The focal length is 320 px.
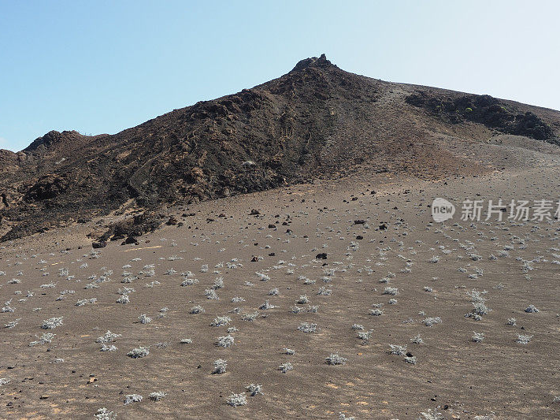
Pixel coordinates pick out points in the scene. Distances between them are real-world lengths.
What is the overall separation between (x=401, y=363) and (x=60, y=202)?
36.6 metres

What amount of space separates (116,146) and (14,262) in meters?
28.5

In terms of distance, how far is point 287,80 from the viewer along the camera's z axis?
199 ft

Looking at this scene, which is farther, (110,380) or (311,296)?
(311,296)

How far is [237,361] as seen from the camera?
695cm

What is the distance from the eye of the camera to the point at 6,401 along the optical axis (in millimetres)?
5809

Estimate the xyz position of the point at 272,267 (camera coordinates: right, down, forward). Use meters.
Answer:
(-0.33, 2.55, 14.45)

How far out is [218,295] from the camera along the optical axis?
11.3m

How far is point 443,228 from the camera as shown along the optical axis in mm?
19860

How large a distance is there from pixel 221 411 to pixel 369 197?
88.1 feet

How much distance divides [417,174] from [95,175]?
35671mm

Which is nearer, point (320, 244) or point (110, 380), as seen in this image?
point (110, 380)

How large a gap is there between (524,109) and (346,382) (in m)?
80.1

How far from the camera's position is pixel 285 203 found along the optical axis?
30.9 m

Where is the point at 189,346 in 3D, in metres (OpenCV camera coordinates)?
(-2.11, 3.20, 7.70)

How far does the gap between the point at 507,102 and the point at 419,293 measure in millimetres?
72895

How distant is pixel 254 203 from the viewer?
104ft

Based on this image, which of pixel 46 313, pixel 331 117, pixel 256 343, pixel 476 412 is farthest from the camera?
pixel 331 117

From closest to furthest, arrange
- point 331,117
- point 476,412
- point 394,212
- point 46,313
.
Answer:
point 476,412 → point 46,313 → point 394,212 → point 331,117

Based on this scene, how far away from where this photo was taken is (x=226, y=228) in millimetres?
24631

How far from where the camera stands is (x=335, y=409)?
5338 mm

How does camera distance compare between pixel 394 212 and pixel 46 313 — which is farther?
pixel 394 212

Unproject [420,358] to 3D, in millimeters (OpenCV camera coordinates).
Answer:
(2987, 3147, 6795)
